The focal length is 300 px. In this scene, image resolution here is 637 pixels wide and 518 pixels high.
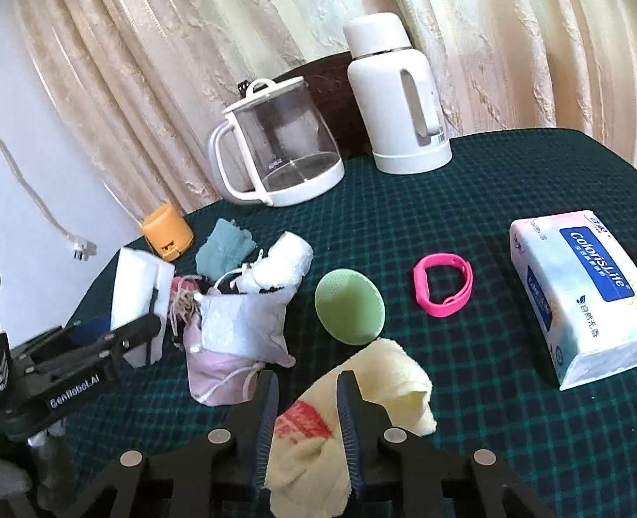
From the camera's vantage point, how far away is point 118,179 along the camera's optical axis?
706mm

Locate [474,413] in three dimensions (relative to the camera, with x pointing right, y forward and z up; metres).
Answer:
(0.097, 0.146, -0.090)

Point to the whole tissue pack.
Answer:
(589, 295)

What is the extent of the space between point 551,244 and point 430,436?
153mm

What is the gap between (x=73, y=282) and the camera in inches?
23.52

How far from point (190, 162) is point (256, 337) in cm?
60.0

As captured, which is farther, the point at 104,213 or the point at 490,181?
the point at 104,213

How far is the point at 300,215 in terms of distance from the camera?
1.389 feet

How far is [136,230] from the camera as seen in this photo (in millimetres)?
817

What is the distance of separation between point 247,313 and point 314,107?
329 millimetres

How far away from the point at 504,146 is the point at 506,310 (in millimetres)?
351

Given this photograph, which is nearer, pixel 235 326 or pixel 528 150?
pixel 235 326

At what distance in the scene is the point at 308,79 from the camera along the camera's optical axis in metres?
0.591

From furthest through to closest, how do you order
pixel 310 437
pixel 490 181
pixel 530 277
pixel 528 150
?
pixel 528 150 → pixel 490 181 → pixel 530 277 → pixel 310 437

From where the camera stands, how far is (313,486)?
0.113m

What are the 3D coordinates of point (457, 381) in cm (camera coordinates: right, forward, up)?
(9.1, 16.8, -7.7)

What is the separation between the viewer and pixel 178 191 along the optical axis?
73.6cm

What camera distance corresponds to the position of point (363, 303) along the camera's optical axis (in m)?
0.222
